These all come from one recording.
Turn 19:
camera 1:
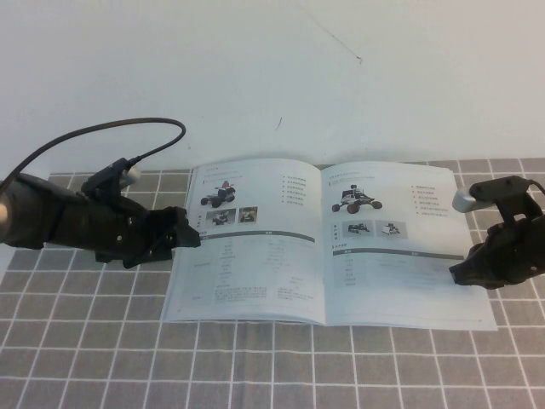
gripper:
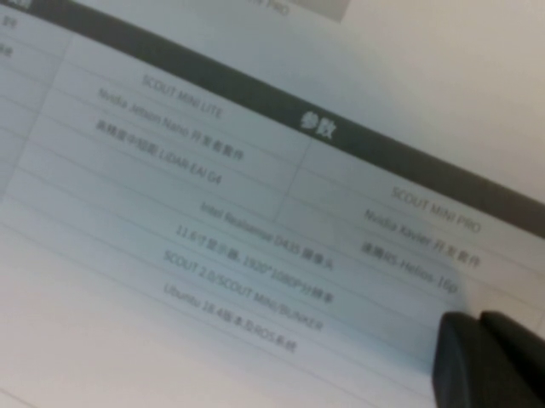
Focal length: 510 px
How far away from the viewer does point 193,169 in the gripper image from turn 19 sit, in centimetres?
13.2 centimeters
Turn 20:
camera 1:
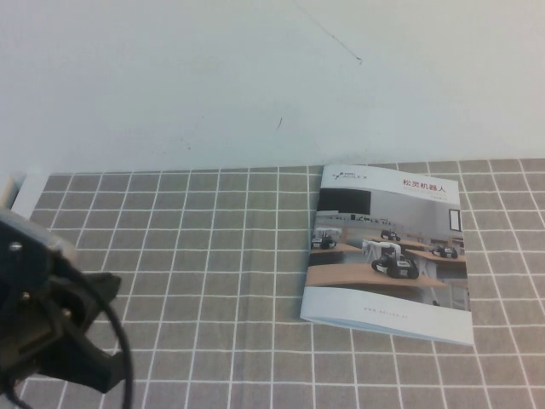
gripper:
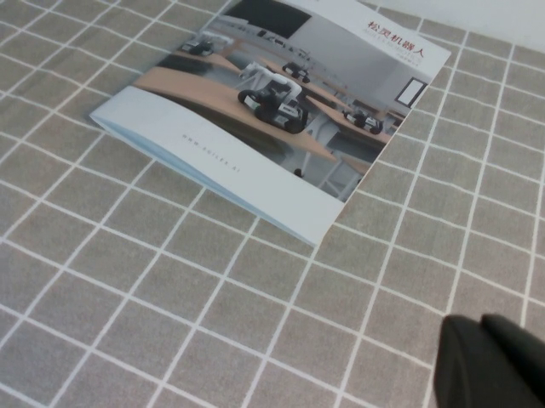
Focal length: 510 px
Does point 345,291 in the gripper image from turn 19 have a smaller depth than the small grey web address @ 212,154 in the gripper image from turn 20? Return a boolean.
true
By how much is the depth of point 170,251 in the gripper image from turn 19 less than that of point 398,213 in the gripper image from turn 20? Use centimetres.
26.7 centimeters
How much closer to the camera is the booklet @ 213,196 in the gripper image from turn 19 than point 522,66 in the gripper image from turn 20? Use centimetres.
39.6 centimeters
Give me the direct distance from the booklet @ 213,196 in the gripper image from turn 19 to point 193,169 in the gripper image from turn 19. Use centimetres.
0.9 centimeters
